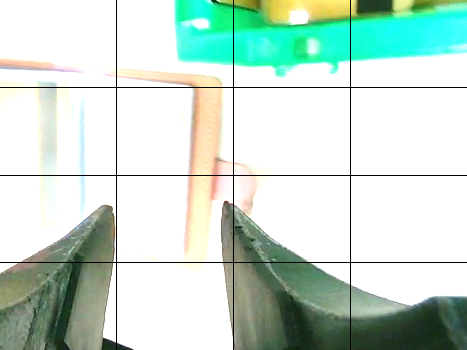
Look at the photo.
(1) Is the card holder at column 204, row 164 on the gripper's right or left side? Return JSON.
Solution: {"value": "right"}
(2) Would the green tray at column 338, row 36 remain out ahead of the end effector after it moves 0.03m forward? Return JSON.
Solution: {"value": false}
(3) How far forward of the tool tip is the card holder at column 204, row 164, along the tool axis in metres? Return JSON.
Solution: {"value_m": 0.050}
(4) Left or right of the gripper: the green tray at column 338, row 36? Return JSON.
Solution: {"value": "right"}
